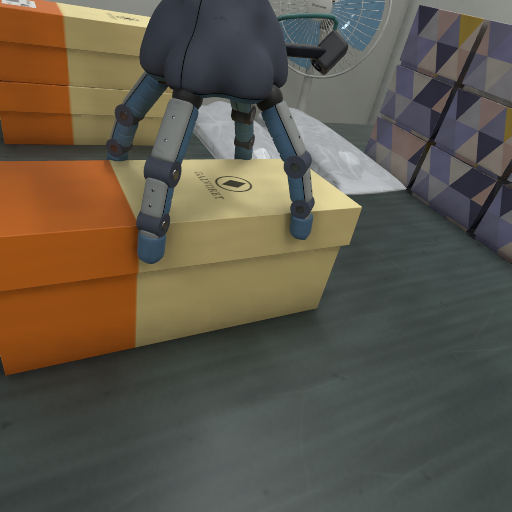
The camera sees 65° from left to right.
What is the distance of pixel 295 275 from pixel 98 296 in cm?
17.5

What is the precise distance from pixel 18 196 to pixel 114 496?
8.07 inches

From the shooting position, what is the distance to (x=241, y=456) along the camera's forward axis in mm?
282

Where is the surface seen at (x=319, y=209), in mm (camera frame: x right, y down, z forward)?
(53, -39, 335)

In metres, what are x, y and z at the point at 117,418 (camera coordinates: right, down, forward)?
(-0.100, 0.117, 0.287)

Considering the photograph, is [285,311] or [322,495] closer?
[322,495]

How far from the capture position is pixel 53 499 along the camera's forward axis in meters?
0.24

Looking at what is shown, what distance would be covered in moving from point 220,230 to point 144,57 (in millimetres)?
126

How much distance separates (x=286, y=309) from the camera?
1.324 feet

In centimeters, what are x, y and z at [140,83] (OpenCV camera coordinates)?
(-8.6, -12.9, 29.8)

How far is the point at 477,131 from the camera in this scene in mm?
612

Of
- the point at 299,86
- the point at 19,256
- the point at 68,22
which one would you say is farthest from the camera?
the point at 299,86

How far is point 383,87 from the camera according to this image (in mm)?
2012

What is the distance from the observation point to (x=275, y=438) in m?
0.30

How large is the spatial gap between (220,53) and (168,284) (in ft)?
0.56

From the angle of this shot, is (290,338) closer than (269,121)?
No

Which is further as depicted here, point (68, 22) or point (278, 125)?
point (68, 22)

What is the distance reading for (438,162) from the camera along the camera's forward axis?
678 mm

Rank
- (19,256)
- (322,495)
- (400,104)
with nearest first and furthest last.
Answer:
(19,256) → (322,495) → (400,104)

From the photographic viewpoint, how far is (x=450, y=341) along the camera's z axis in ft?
1.40

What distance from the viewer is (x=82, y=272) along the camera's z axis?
0.877 feet

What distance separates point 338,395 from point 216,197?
0.645 feet

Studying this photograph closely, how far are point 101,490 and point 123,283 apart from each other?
134mm
